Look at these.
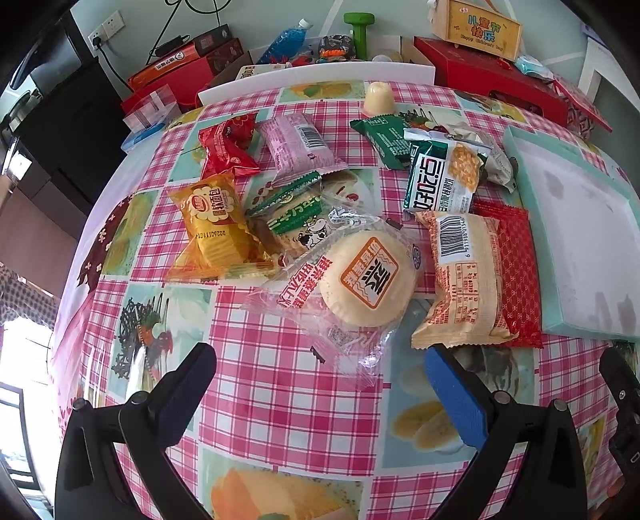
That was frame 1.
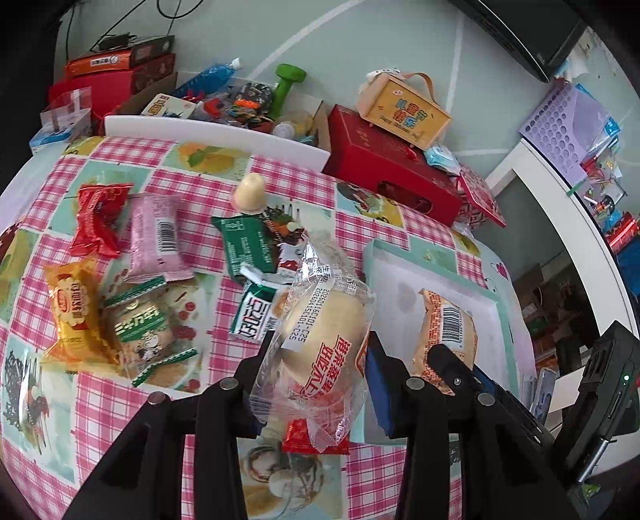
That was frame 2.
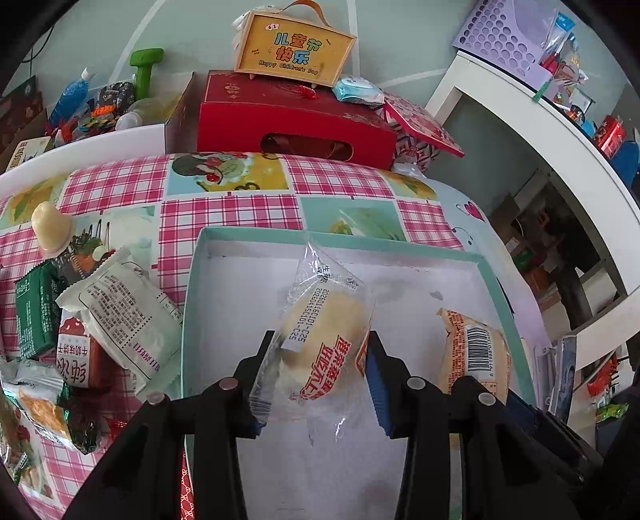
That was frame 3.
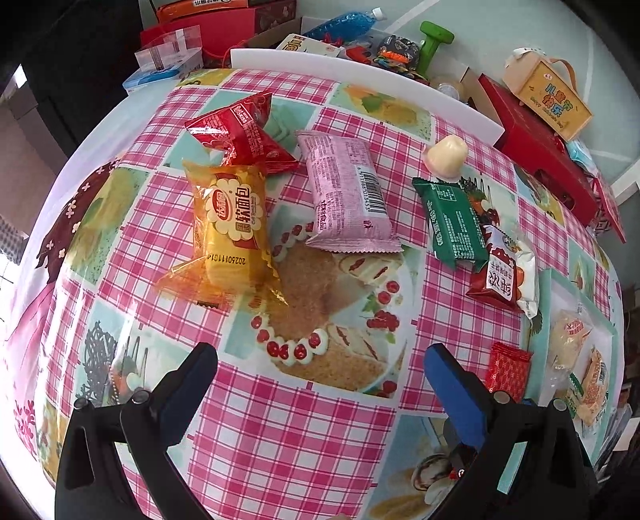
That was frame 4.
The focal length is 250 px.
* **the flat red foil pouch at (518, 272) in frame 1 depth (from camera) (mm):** 139
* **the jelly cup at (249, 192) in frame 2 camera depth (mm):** 255
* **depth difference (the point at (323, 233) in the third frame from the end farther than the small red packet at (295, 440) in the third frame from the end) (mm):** 138
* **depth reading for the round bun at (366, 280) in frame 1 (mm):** 121
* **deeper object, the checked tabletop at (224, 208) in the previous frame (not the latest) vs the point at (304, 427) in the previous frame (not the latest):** checked tabletop at (224, 208) in the previous frame (not the latest)
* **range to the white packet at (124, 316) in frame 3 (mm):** 103
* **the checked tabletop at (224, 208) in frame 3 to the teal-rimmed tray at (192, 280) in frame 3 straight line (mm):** 84
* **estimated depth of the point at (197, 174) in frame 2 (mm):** 266
